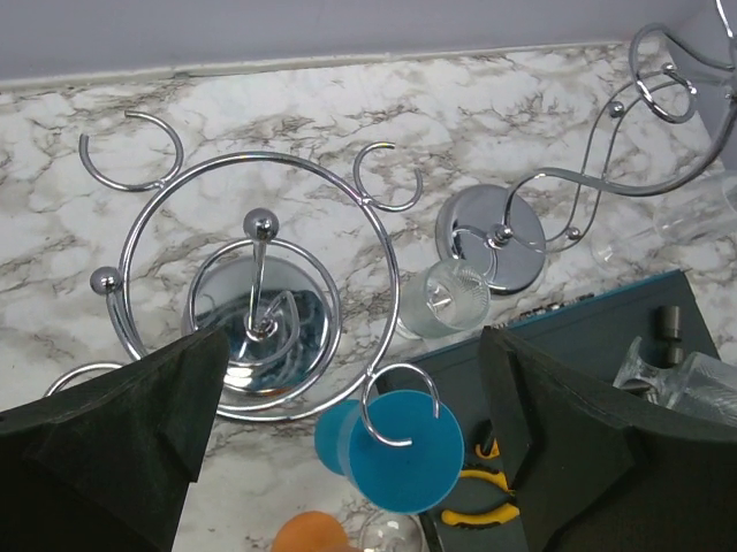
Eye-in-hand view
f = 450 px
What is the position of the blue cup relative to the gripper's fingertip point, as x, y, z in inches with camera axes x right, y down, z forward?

(1.2, 5.1, 7.3)

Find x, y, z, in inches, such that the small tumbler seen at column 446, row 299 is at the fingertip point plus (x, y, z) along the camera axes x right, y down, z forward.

(3.2, 0.0, 12.0)

